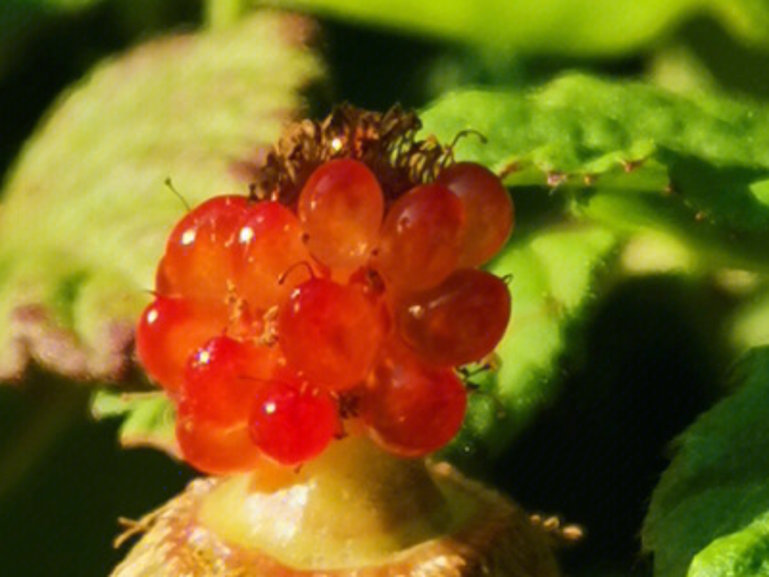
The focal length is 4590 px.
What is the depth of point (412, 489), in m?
0.150
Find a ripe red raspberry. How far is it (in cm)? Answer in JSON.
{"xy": [331, 299], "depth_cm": 14.6}
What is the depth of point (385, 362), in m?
0.147
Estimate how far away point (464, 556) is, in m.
0.148
